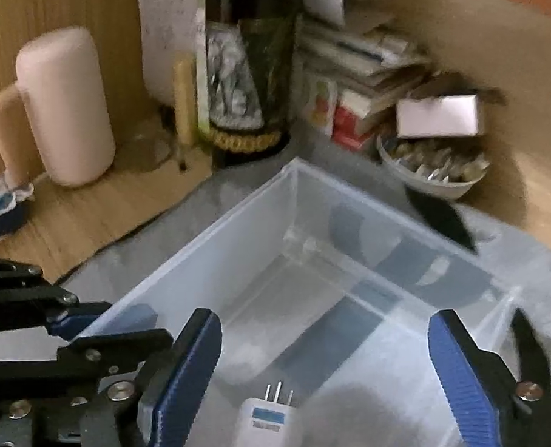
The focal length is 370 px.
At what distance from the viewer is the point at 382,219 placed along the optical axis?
0.22 meters

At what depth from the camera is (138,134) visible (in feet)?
1.41

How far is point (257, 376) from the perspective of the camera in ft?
0.72

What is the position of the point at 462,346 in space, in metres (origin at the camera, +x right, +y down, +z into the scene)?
(0.049, 0.033, 0.088)

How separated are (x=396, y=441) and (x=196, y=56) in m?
0.37

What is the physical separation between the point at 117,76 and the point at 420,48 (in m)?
0.33

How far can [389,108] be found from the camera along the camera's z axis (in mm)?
325

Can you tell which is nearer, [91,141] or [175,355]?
[175,355]

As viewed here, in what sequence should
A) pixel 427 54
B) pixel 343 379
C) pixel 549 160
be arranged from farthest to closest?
pixel 427 54, pixel 549 160, pixel 343 379

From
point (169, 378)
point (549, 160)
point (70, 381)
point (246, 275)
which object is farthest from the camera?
point (549, 160)

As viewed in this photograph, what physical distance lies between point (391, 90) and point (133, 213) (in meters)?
0.26

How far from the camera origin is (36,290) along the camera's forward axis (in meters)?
0.15

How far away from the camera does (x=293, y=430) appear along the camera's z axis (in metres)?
0.16

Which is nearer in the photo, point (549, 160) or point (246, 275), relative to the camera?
point (246, 275)

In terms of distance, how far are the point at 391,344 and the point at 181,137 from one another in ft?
1.00

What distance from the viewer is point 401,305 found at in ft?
0.82

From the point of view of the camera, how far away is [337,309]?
10.00 inches

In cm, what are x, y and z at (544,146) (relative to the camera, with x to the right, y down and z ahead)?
(25.9, -7.7, 29.2)

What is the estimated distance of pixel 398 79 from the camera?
0.30m

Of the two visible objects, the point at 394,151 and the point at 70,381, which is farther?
the point at 394,151

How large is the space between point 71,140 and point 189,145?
133 millimetres

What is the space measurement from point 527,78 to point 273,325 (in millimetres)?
312

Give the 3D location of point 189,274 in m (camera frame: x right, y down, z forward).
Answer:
(-0.048, 0.028, 0.202)
